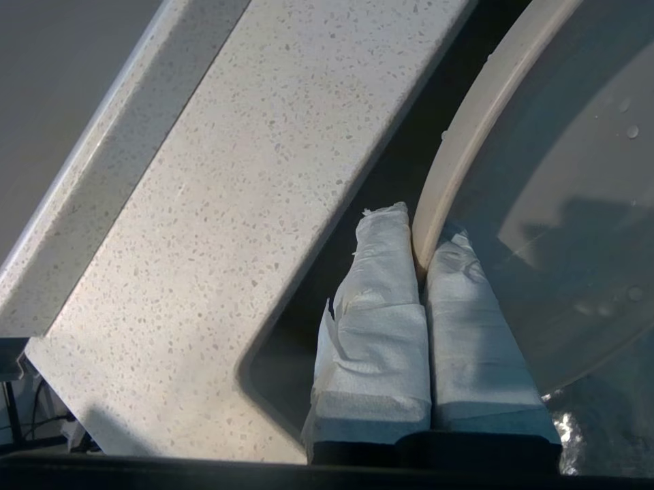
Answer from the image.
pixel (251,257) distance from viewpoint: 29 centimetres
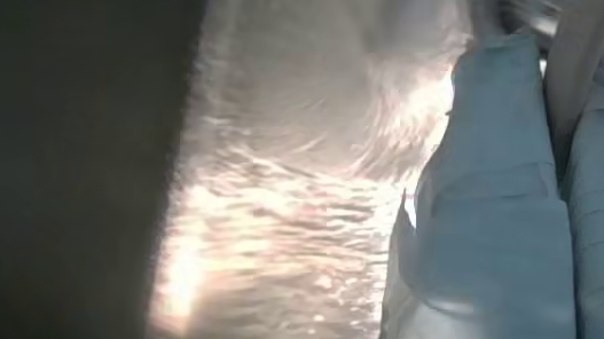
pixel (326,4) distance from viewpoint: 51 centimetres
